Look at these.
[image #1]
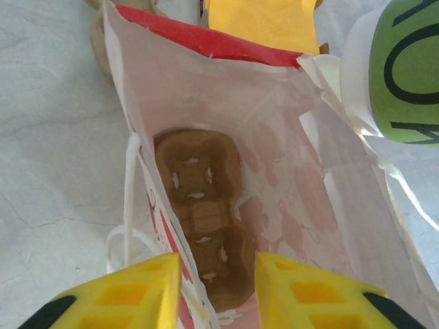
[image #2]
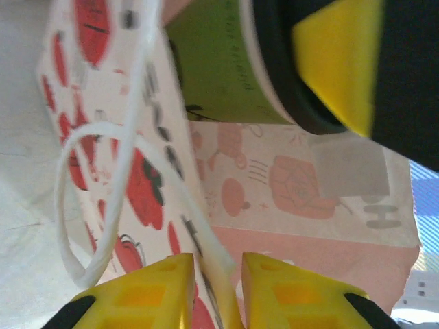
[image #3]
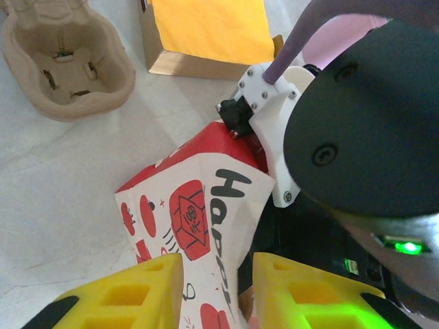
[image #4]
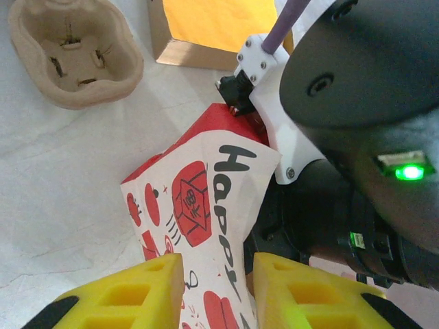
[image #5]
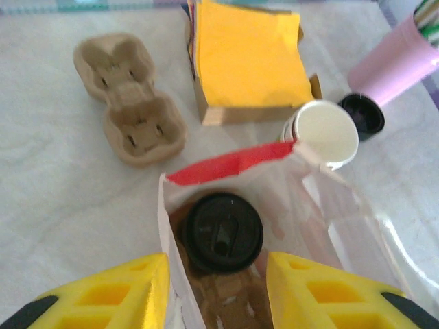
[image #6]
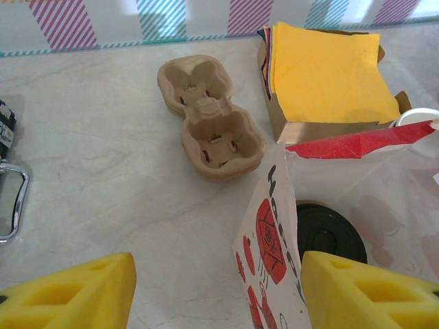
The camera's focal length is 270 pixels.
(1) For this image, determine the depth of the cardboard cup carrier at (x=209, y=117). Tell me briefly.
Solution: It's 38.2 cm away.
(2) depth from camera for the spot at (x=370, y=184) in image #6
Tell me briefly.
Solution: About 23.0 cm from the camera.
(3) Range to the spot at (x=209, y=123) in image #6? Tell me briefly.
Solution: Its depth is about 38.7 cm.
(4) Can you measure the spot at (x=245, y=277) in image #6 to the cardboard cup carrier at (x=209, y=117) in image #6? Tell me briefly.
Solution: Around 21.5 cm, point to point.
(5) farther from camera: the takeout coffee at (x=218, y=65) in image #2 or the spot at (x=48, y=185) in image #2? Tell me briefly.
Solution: The spot at (x=48, y=185) in image #2 is deeper.
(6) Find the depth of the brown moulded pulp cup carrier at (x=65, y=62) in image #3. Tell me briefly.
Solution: 29.1 cm or so.
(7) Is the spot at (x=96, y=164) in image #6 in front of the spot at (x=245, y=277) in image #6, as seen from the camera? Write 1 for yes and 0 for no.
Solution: 0
